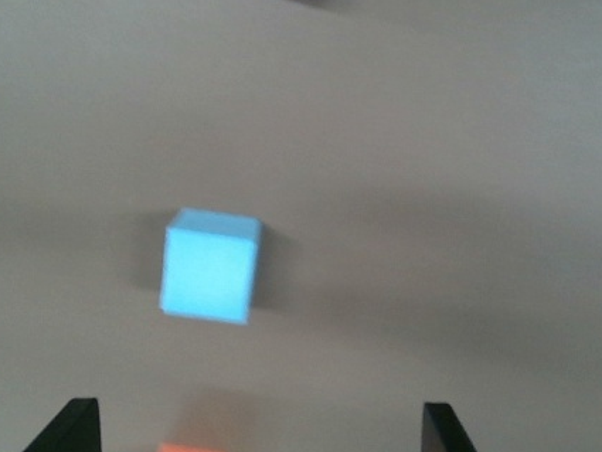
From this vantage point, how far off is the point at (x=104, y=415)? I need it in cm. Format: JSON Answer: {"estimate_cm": 48.1}
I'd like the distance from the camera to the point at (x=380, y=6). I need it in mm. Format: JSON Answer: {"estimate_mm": 392}
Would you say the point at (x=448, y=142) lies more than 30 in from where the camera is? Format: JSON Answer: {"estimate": false}
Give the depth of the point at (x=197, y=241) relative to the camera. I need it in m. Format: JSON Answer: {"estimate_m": 0.375}
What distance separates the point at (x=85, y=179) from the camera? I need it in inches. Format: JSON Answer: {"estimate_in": 16.7}
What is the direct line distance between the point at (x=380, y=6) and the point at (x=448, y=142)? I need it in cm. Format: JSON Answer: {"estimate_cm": 11.3}
